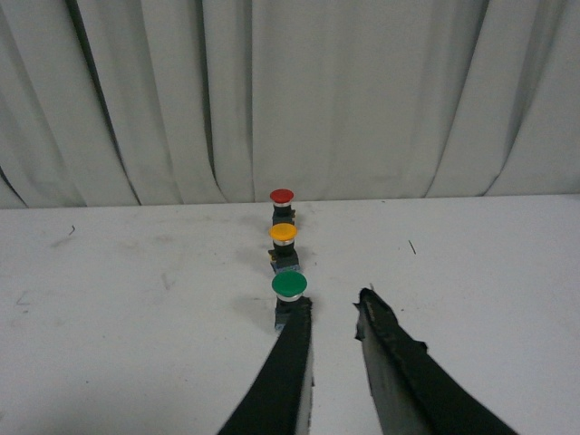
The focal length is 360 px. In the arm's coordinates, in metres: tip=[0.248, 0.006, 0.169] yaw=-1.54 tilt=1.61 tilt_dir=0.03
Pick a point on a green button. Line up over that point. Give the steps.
Green button: pixel (288, 283)
Spot straight below the gripper: below the picture
Offset right in the picture ≈ -0.017 m
Offset up in the picture ≈ 0.232 m
Picture right, in the arm's axes = (cos(yaw), sin(yaw)) = (cos(-1.54), sin(-1.54)) = (0.031, -1.000)
Picture up, in the arm's axes = (-sin(yaw), cos(yaw)) = (1.000, 0.031)
Move = offset right × picture right + offset up × picture up = -0.017 × (0.031, -1.000) + 0.232 × (1.000, 0.031) = (0.231, 0.024) m
New position = tip + move = (0.248, 0.006) + (0.231, 0.024) = (0.479, 0.030) m
Length of the move = √(0.231² + 0.024²) = 0.232 m
Lined up to begin with (within 0.02 m)? 0.232 ≥ 0.02, so no
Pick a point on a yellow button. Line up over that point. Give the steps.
Yellow button: pixel (283, 231)
Spot straight below the gripper: below the picture
Offset right in the picture ≈ -0.025 m
Offset up in the picture ≈ 0.338 m
Picture right, in the arm's axes = (cos(yaw), sin(yaw)) = (cos(-1.54), sin(-1.54)) = (0.031, -1.000)
Picture up, in the arm's axes = (-sin(yaw), cos(yaw)) = (1.000, 0.031)
Move = offset right × picture right + offset up × picture up = -0.025 × (0.031, -1.000) + 0.338 × (1.000, 0.031) = (0.337, 0.035) m
New position = tip + move = (0.248, 0.006) + (0.337, 0.035) = (0.585, 0.041) m
Length of the move = √(0.337² + 0.035²) = 0.339 m
Lined up to begin with (within 0.02 m)? 0.339 ≥ 0.02, so no
